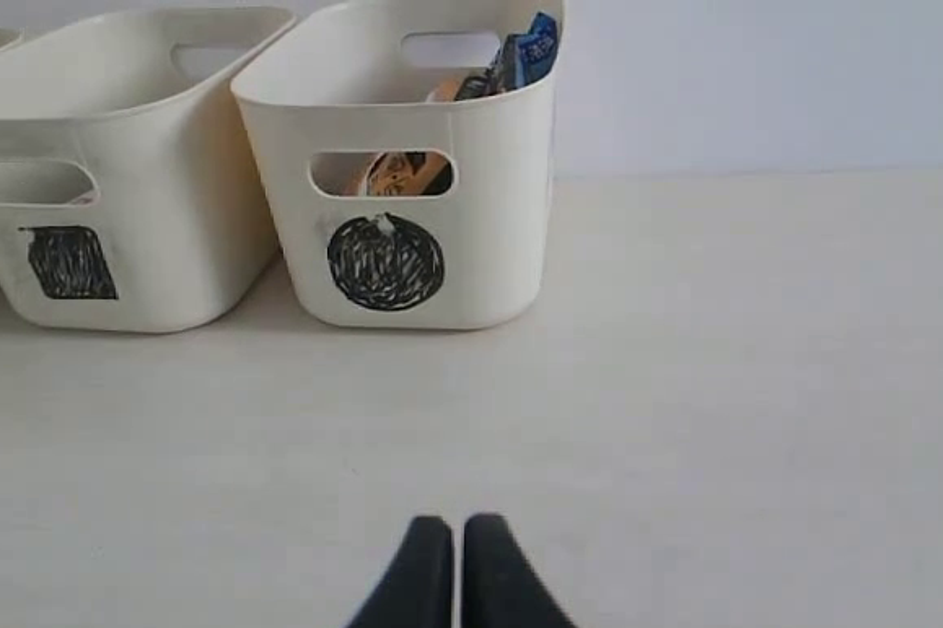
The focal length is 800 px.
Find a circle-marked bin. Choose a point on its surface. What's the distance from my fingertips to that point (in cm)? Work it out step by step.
Where the fingertips would meet: pixel (462, 569), depth: about 12.0 cm
Circle-marked bin: pixel (466, 244), depth: about 44.5 cm
Ahead = object depth - fingertip depth = 44.5 - 12.0 = 32.5 cm
Right of the fingertips: about 0.1 cm
Down from the fingertips: about -9.4 cm
Straight-line distance = sqrt(ahead^2 + right^2 + down^2) = sqrt(32.5^2 + 0.1^2 + (-9.4)^2) = 33.8 cm
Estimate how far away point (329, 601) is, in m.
0.331
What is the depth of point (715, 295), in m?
0.500
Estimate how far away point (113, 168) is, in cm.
43.4
